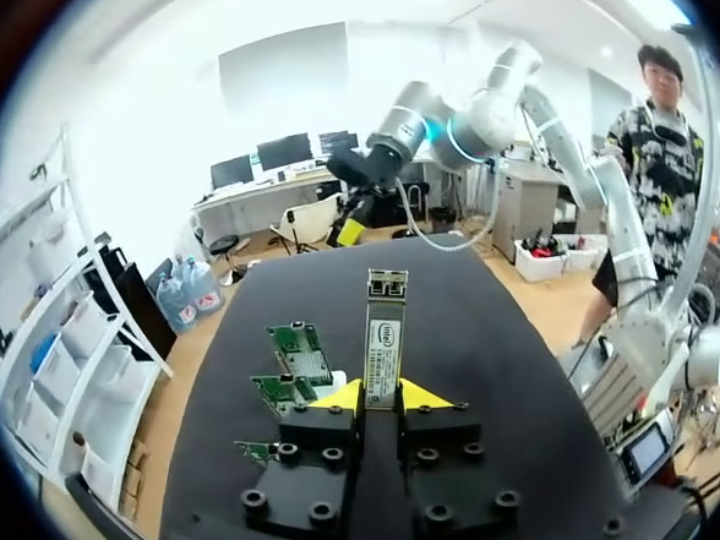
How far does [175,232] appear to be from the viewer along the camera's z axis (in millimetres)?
2144

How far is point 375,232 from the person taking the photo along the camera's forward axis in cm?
266.9

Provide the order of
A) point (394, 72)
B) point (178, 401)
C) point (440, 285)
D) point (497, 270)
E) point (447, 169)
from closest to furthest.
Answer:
1. point (447, 169)
2. point (440, 285)
3. point (178, 401)
4. point (497, 270)
5. point (394, 72)

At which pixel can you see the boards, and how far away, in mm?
(296,354), 316 mm

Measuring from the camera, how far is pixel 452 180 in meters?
2.583

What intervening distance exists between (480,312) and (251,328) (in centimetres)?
49.3

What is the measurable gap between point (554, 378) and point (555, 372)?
0.013 metres

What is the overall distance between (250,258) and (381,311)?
2.773 metres

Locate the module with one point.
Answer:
[382,332]

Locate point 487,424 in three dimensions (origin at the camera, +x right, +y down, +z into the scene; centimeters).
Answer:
(17.6, 21.5, 28.0)

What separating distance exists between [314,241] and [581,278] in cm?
221.0

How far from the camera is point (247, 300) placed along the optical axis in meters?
0.631

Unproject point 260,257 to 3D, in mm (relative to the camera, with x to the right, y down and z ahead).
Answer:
(-1063, -139, 2603)

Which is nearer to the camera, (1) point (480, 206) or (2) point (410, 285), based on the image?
(2) point (410, 285)

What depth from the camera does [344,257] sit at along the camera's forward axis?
74.9cm

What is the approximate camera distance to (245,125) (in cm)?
259.3

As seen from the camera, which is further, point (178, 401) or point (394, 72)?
point (394, 72)

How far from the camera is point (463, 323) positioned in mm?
458

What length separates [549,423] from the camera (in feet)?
0.811
